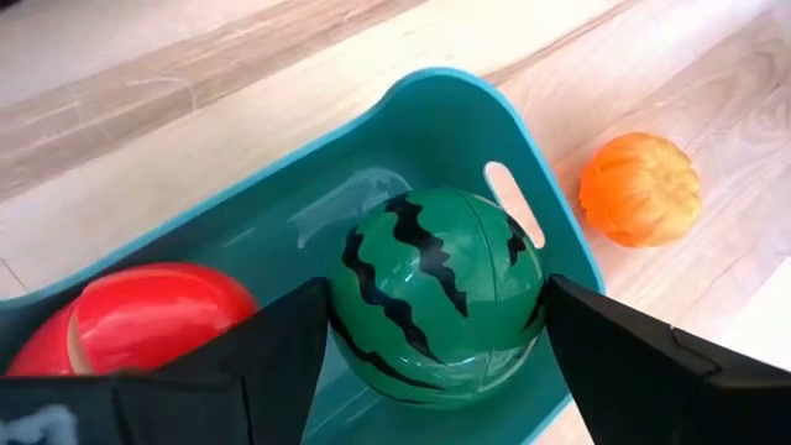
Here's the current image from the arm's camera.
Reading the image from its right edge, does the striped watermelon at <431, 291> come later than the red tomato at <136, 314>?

No

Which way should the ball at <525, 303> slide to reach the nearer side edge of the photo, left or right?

Right

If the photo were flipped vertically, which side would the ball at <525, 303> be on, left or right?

Right

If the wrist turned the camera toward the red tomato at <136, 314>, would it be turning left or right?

Left

